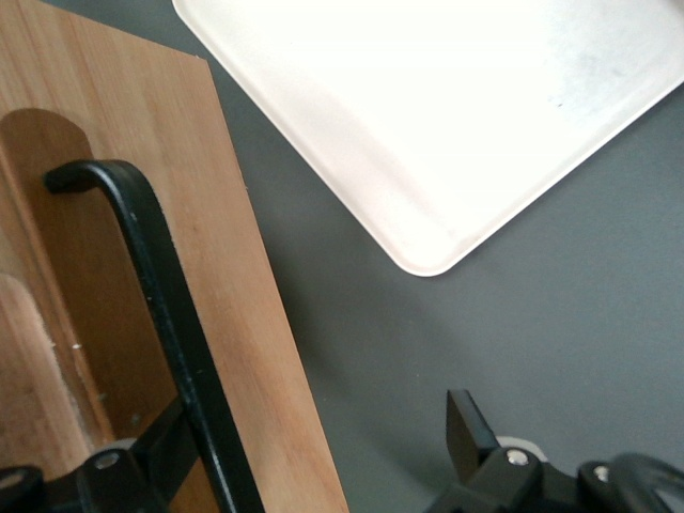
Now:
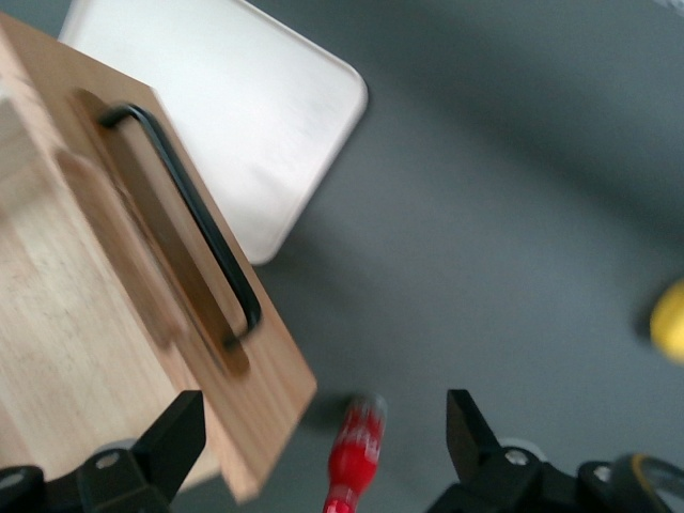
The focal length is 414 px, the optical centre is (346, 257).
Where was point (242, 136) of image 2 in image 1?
[460, 93]
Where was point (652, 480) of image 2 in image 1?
on the gripper
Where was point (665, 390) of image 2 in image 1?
out of view
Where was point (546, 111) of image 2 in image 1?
out of view
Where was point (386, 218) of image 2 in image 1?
[649, 281]
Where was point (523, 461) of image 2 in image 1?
on the gripper
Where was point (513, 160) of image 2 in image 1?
out of view
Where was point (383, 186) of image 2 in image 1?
[666, 232]
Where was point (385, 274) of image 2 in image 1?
[610, 355]
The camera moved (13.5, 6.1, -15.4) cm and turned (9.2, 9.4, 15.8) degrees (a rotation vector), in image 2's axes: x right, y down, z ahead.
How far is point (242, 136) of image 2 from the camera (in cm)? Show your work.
In image 1: (460, 93)
Lens distortion: small
With the camera's turn undone = (460, 93) rotated by (-9.2, -9.4, -15.8) degrees = (350, 154)
Shift in x = 350 − 242 = 108 px
Pixels from centre = 350 − 346 = 4 px
Depth = (focal length × move right − pixels from centre × move ahead) ÷ shift = (414 × 13.5 − 4 × (-15.4)) ÷ 108 = (5589 − (-61.6)) ÷ 108 = 5650.6 ÷ 108 = 52.3 cm
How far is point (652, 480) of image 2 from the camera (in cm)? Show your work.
In image 1: it moves with the camera, so can't triangulate
Depth by eye ≈ 9.0 cm
